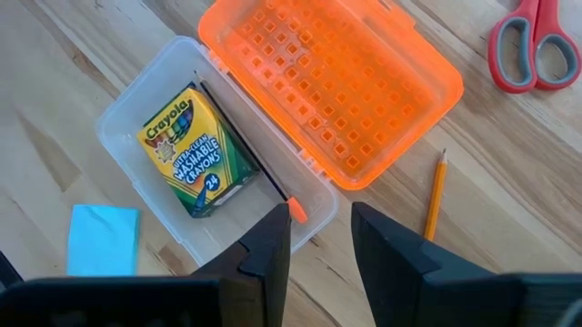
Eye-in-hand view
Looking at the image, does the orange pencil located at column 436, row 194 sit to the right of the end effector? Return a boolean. true
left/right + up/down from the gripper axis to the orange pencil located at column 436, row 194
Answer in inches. 4.4 inches right and 2.3 inches down
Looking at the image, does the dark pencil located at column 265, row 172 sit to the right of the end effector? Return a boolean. false
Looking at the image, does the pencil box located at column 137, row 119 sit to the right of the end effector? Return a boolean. false
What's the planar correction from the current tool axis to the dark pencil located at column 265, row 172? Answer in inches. 1.6 inches left and 1.9 inches down
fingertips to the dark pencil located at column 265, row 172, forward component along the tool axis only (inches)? 6.3 inches
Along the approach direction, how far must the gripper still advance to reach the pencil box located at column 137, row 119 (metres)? 0.192 metres
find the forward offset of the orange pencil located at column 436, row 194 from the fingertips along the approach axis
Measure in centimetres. 13.7 centimetres
